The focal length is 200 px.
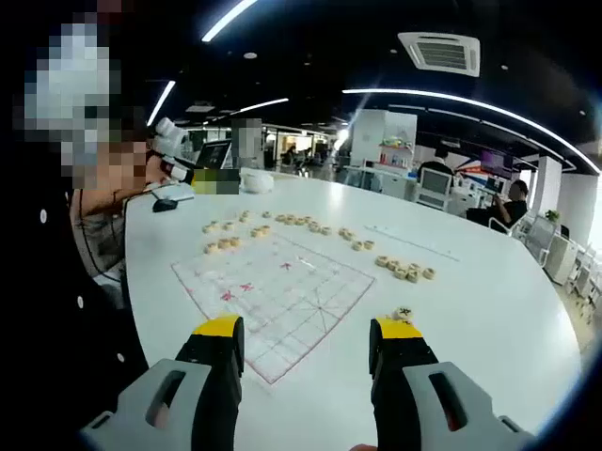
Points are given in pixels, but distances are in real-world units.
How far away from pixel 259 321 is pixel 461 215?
9.971ft

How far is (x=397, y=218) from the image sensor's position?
671 millimetres

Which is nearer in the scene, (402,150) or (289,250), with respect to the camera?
(289,250)

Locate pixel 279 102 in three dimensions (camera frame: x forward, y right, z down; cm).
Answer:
(463.2, -74.8, -338.3)

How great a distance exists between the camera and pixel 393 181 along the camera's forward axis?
297.3 cm

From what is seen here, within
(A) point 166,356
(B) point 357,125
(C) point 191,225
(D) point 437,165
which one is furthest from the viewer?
(B) point 357,125

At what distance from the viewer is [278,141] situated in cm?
510.0

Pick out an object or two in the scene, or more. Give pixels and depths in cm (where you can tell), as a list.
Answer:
- black mouse (165,204): 56.1 cm
- person (85,235)
- chessboard (282,291): 28.1 cm

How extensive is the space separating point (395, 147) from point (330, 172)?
6.157 ft

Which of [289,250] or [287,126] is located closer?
[289,250]

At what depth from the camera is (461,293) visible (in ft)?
0.894

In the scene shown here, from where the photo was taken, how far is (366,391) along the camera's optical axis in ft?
0.449

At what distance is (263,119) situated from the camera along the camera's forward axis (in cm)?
509.6

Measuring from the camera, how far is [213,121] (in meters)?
5.012

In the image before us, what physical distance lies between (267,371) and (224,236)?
33.8cm

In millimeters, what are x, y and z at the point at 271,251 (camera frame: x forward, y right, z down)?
(391, -72, 50)

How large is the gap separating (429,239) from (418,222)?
0.158 m

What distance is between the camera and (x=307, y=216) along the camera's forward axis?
57.0 cm
